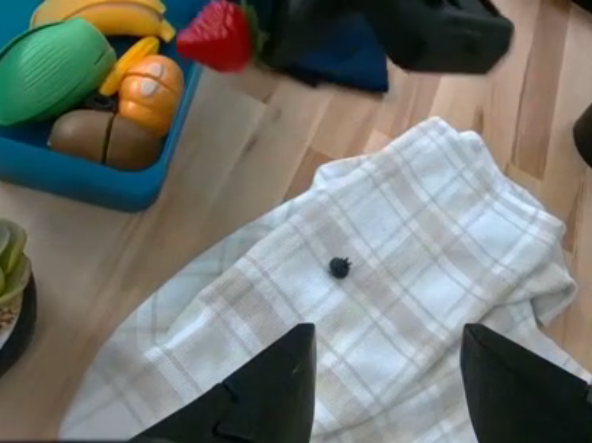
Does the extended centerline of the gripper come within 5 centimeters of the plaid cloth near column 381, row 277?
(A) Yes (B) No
B
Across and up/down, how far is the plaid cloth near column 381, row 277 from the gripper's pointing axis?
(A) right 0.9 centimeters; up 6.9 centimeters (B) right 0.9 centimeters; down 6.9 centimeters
B
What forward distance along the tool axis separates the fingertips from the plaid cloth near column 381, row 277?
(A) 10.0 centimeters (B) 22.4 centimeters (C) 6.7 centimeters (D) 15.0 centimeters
B
